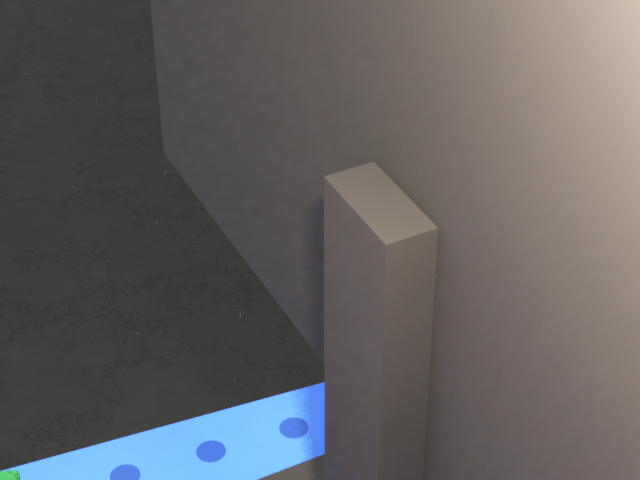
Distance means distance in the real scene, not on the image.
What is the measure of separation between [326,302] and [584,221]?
195mm

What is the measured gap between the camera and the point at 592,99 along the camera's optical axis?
0.445 m

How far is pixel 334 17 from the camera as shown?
60.6 centimetres

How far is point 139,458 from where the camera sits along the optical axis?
84.8 cm

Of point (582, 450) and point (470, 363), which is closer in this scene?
point (582, 450)

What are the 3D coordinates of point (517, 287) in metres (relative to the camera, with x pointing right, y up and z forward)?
(0.076, -0.018, 0.527)

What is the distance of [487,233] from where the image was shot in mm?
536

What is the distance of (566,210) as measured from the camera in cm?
47.9

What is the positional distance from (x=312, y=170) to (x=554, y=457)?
0.209 m

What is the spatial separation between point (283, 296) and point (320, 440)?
12.8 cm

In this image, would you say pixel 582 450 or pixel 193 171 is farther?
pixel 193 171

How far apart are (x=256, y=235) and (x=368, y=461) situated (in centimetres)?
18.3

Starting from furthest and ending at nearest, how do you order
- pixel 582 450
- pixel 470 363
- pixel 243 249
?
1. pixel 243 249
2. pixel 470 363
3. pixel 582 450

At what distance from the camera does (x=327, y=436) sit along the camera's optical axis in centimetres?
69.4

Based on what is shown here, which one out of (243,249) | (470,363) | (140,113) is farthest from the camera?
(140,113)

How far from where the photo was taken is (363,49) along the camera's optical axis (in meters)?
0.589

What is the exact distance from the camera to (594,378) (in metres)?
0.495

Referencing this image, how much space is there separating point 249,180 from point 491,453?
0.811ft

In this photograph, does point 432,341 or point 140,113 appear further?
point 140,113

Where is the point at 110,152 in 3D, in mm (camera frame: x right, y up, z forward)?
(-352, 147, 2311)

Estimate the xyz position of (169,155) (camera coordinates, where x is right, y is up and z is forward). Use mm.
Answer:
(-98, 55, 898)

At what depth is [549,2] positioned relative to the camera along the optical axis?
452 mm

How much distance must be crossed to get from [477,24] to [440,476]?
9.49 inches
